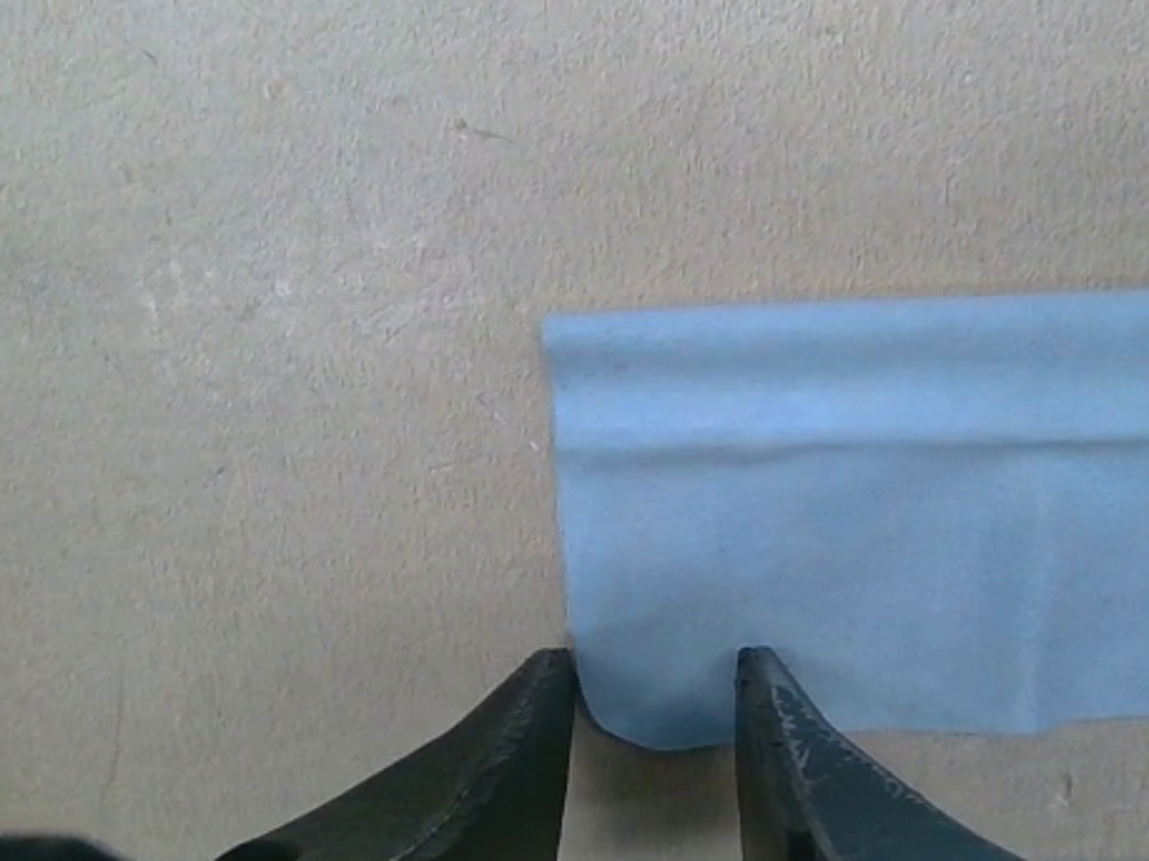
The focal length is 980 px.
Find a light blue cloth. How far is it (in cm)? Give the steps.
Position in the image: (999, 510)
Edges: (1020, 298), (1040, 729)
Size in pixels = √((1040 - 1020)² + (729 - 298)²) = 431 px
Real size ≈ 6.7 cm
Distance = focal length × real size / size in pixels = 980 × 6.7 / 431 = 15.2 cm
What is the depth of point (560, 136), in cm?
13.5
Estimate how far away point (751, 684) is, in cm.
12.5
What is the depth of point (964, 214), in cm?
13.8
